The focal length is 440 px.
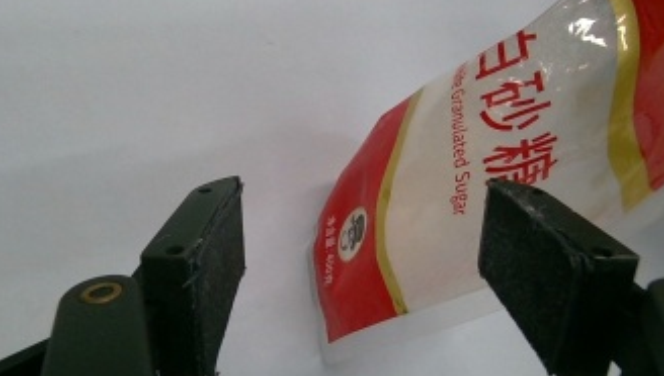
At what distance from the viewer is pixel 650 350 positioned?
6.4cm

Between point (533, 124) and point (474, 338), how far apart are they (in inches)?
5.55

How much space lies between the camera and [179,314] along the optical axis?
0.073 metres

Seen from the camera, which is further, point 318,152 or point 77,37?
point 318,152

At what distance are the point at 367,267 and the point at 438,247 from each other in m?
0.029

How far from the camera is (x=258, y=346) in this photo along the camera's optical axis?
0.572 feet

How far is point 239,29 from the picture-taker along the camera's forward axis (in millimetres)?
247

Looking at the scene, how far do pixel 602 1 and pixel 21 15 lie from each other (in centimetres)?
22.5

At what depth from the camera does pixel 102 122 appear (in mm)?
183

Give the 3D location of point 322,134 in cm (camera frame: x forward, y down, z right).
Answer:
(24.4, -2.9, -0.5)

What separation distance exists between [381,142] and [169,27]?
0.412ft

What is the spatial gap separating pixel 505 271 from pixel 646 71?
2.84 inches

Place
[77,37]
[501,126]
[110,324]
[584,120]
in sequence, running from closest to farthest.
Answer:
1. [110,324]
2. [584,120]
3. [501,126]
4. [77,37]

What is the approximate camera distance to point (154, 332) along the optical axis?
0.238 feet

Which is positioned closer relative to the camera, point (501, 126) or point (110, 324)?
point (110, 324)

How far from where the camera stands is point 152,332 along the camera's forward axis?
0.222ft

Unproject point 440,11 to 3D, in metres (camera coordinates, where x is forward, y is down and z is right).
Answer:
(0.370, -0.146, 0.089)

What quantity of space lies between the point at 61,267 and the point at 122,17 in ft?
0.411

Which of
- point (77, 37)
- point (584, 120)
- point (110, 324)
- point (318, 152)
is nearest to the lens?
point (110, 324)

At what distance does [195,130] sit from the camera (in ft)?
0.670

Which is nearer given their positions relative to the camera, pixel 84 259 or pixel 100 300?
pixel 100 300

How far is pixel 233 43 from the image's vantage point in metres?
0.239

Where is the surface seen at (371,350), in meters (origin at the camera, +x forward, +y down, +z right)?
(0.200, 0.075, 0.018)
